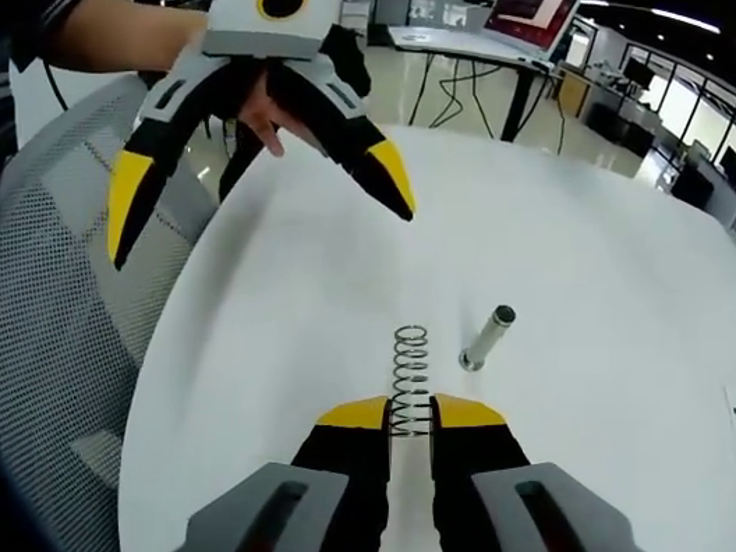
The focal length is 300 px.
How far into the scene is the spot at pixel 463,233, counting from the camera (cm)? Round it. 26
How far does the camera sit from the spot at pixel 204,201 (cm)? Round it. 26
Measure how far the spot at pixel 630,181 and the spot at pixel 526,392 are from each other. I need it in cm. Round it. 55
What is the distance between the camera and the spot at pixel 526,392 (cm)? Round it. 16
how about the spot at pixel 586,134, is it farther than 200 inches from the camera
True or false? False.
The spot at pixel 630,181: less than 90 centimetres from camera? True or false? True.
